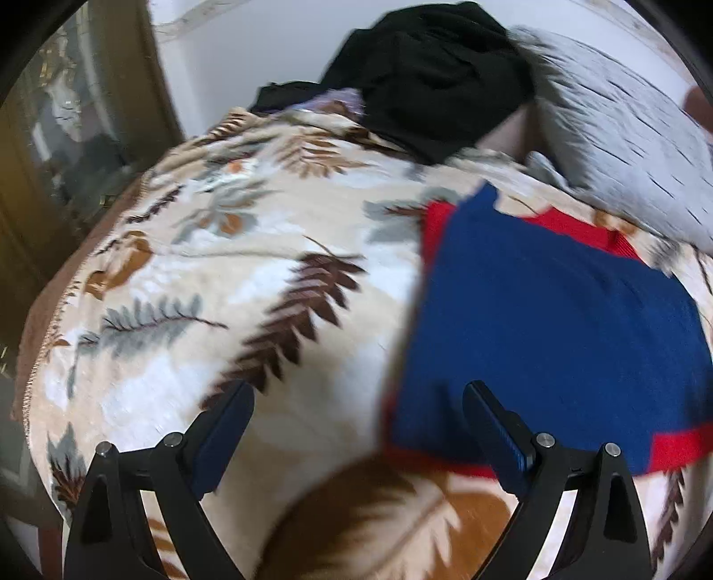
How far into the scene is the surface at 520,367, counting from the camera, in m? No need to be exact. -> It's roughly 0.14 m from the lens.
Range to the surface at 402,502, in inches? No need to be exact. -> Maybe 5 in.
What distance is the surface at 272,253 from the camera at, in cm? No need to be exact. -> Close to 25 cm.
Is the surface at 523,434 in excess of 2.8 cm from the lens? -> yes
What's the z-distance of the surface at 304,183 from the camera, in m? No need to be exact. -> 0.33 m, roughly.
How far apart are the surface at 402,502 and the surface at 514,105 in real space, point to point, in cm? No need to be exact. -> They're about 57 cm apart.
